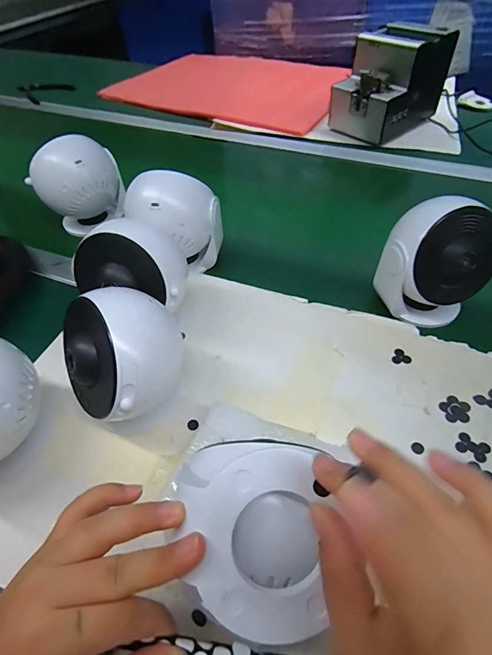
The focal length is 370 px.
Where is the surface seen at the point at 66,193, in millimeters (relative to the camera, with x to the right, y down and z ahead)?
(-229, -171, 476)

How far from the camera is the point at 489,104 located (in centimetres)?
78.6

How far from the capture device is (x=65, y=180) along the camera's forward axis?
468 mm

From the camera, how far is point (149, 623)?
17.9cm

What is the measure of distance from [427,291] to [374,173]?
85.7cm

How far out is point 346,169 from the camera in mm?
1103

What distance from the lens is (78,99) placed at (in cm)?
93.8

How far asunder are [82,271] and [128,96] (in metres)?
0.742

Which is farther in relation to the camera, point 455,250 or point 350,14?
point 350,14

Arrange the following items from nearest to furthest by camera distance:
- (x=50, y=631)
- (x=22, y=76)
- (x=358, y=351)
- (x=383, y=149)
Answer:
1. (x=50, y=631)
2. (x=358, y=351)
3. (x=383, y=149)
4. (x=22, y=76)

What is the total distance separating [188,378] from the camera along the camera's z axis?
14.64 inches

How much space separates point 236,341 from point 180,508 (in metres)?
0.230

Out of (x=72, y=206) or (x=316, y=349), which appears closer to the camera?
(x=316, y=349)

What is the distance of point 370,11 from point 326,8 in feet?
0.343

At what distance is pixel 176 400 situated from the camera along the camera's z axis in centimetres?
35.7

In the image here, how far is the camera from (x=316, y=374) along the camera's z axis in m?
0.379

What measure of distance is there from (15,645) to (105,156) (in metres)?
0.503

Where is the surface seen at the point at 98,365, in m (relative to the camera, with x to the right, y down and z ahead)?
(-0.112, 0.029, 0.284)

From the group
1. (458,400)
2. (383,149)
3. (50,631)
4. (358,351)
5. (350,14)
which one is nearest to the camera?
(50,631)

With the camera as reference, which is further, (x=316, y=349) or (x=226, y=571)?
(x=316, y=349)

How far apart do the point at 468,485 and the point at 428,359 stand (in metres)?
0.251

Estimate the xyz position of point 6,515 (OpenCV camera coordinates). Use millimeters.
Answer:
(-196, 153, 304)

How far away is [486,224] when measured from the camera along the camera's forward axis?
355 millimetres
